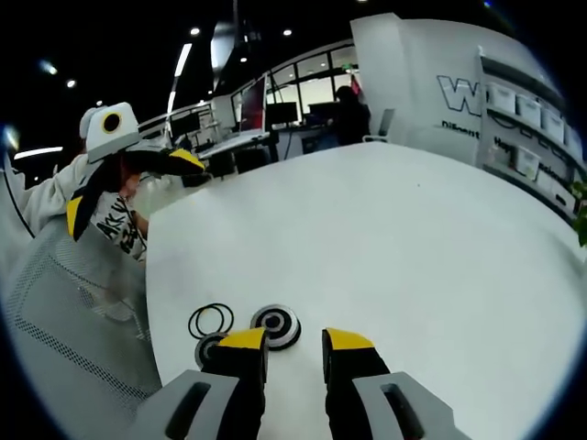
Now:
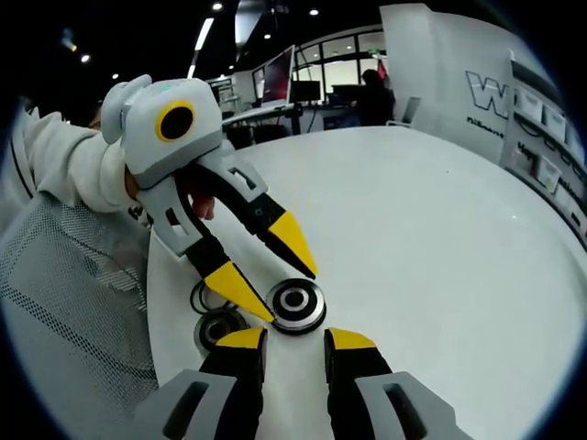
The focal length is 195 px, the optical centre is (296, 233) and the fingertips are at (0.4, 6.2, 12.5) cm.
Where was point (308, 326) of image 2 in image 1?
[285, 342]
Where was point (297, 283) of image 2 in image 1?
[275, 309]
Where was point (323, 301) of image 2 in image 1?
[297, 322]
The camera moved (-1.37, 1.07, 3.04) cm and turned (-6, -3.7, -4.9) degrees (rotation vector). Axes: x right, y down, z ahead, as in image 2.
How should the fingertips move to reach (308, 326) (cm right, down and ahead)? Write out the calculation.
Same point in image 1: (285, 342)
Lens distortion: too large to triangulate
Estimated depth: about 12.2 cm
Right of the camera: about 0.8 cm
Down from the camera: about 6.4 cm
Offset = (right, down, depth) - fingertips = (0.8, 6.4, 12.2) - (0.4, 6.2, 12.5) = (0.4, 0.2, -0.3) cm
Between the fingers? yes
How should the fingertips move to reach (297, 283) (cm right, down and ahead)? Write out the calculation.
Same point in image 1: (275, 309)
Lens distortion: too large to triangulate
Estimated depth: about 14.4 cm
Right of the camera = (x - centre x) * depth / focal length = (297 - 296) * 14.4 / 195 = 0.1 cm
Down from the camera = (y - centre y) * depth / focal length = (283 - 233) * 14.4 / 195 = 3.7 cm
Offset = (right, down, depth) - fingertips = (0.1, 3.7, 14.4) - (0.4, 6.2, 12.5) = (-0.3, -2.5, 1.9) cm
Between the fingers? no
